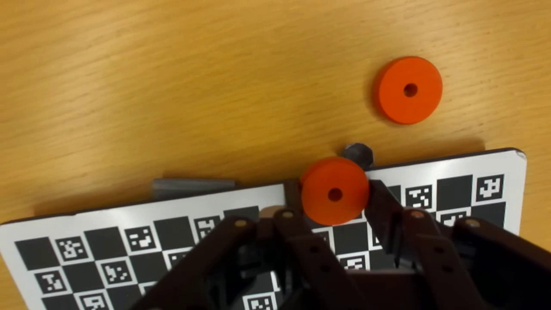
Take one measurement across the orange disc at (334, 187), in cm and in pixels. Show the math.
Physical span ~ 3.7 cm
Edges: (333, 157), (336, 225)
Span in pixels = sqrt((336 - 333)**2 + (225 - 157)**2) = 68 px
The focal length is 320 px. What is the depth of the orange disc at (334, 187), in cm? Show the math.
Distance from the camera = focal length * physical span / span in pixels = 320 * 3.7 / 68 = 17.4 cm
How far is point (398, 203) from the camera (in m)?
0.14
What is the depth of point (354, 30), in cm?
17.6
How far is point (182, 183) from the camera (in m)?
0.18
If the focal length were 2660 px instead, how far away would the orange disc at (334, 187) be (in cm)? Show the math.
Distance from the camera = focal length * physical span / span in pixels = 2660 * 3.7 / 68 = 144.7 cm
